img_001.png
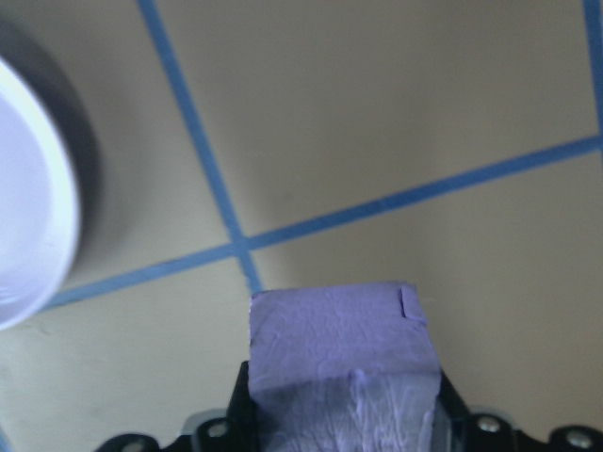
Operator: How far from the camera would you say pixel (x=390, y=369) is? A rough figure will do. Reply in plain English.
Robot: The depth is 13 cm.
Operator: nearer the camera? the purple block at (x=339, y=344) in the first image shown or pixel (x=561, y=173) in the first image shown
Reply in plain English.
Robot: Looks like the purple block at (x=339, y=344) in the first image shown.
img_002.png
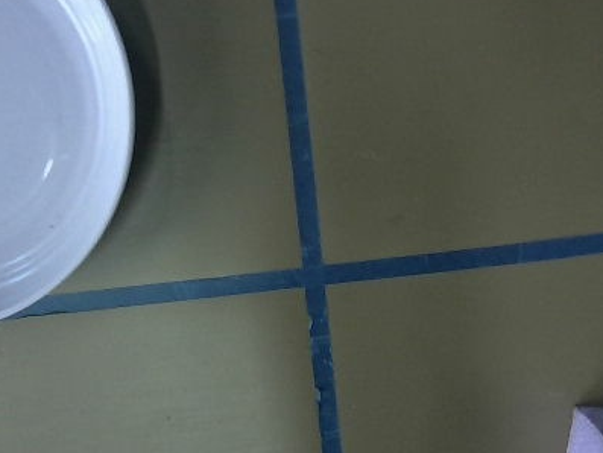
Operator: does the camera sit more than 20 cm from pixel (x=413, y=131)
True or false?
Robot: True.
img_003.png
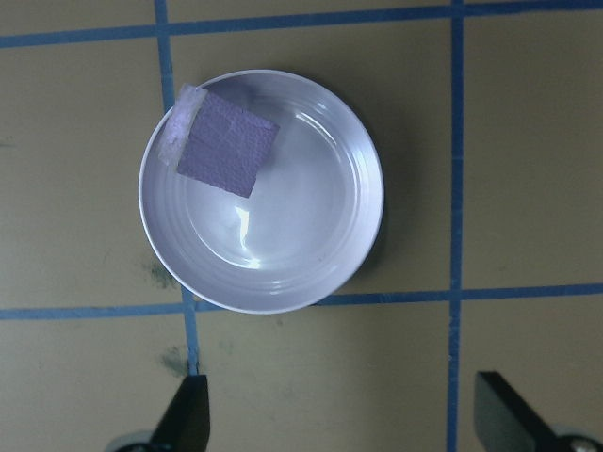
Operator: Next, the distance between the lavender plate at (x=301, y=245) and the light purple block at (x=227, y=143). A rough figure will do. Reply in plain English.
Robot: They're about 11 cm apart.
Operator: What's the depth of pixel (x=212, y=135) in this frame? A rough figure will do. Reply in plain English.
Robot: Looks like 33 cm.
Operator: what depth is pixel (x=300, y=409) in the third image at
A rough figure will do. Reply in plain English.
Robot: It's roughly 41 cm from the lens.
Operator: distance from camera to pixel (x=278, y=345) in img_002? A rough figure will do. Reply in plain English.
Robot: 34 cm or so.
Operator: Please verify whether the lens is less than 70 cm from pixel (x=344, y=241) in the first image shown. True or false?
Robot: True.
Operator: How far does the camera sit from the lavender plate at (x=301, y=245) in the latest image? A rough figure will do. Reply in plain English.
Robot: It's 38 cm away.
